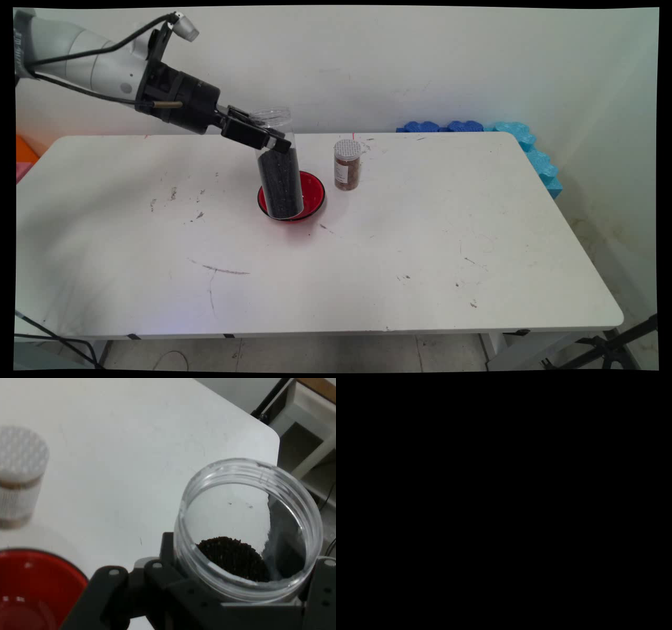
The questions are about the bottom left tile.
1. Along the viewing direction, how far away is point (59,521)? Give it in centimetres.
47.5 cm
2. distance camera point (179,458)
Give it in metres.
0.647 m
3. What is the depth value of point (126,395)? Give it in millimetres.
679 mm
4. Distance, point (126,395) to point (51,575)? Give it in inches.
16.1 in
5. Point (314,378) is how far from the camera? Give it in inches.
49.3 in
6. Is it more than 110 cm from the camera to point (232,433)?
no
